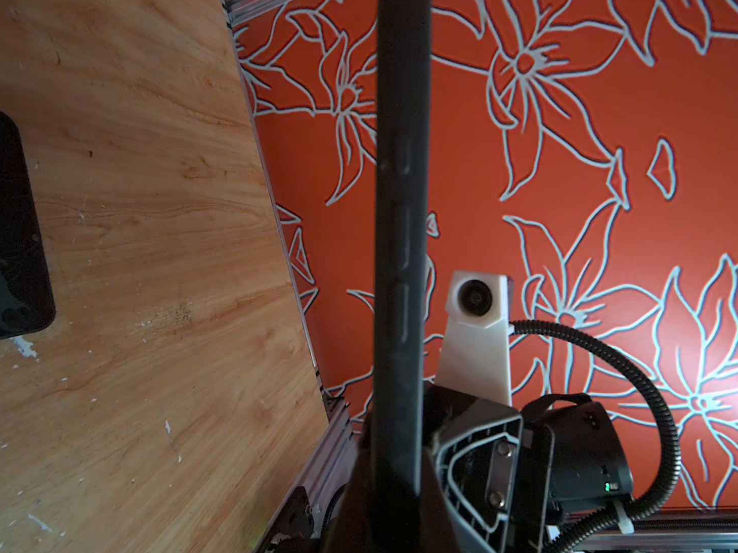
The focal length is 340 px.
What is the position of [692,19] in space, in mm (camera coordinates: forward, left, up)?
(463, -467, 347)

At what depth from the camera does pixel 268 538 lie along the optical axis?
17.08 inches

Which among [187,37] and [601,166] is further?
[601,166]

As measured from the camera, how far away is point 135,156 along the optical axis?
1.184ft

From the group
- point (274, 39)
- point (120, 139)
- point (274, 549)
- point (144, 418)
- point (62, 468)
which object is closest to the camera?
point (62, 468)

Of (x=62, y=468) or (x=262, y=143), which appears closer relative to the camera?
(x=62, y=468)

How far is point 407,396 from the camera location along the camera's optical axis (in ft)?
0.216

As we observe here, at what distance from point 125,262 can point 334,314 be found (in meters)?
0.409

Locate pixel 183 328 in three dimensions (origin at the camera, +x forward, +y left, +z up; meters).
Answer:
(0.379, 0.200, -0.053)

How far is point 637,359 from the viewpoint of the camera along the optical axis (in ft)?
1.836

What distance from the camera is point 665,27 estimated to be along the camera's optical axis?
1.551 feet

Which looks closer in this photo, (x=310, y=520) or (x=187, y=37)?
(x=187, y=37)

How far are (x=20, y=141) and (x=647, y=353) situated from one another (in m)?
0.810

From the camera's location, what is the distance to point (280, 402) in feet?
1.688

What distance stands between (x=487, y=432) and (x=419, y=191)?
0.137m

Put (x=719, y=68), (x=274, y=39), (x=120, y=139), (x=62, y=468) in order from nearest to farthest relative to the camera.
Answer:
(x=62, y=468)
(x=120, y=139)
(x=719, y=68)
(x=274, y=39)

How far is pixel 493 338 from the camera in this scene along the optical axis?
0.660 feet

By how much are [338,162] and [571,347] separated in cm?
52.2

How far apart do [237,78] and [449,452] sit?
2.010 feet

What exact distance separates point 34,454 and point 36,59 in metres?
0.287

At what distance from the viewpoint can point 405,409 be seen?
6.6cm

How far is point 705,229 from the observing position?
1.642 ft

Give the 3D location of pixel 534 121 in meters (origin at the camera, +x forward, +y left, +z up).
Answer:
(0.539, -0.269, 0.236)
